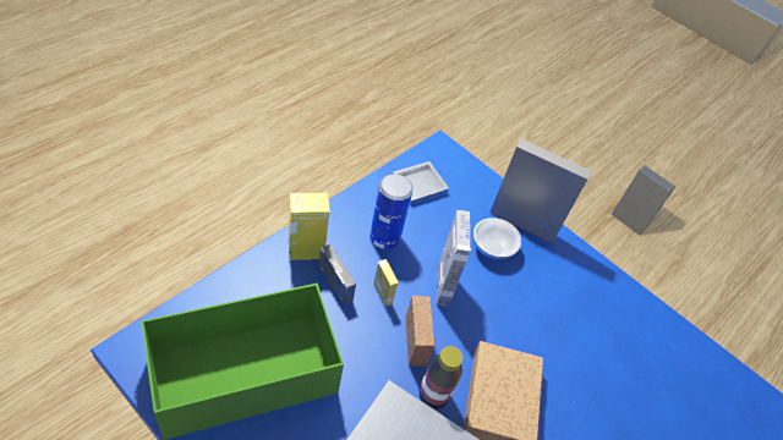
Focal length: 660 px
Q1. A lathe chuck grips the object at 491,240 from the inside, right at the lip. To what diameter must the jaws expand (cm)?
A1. 7.6

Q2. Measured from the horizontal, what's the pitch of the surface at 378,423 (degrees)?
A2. 0

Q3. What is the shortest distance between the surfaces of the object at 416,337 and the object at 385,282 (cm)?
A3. 2.9

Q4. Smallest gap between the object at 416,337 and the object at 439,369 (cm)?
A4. 2.2

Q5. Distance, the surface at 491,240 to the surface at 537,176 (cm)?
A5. 14.1

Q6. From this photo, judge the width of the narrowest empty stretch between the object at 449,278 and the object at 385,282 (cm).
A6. 7.0

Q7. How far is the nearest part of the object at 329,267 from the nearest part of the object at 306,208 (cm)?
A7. 0.8

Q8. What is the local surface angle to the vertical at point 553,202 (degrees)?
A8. 0

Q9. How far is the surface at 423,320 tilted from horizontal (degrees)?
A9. 0

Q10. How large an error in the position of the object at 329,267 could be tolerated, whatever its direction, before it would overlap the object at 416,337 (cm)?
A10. 8.4

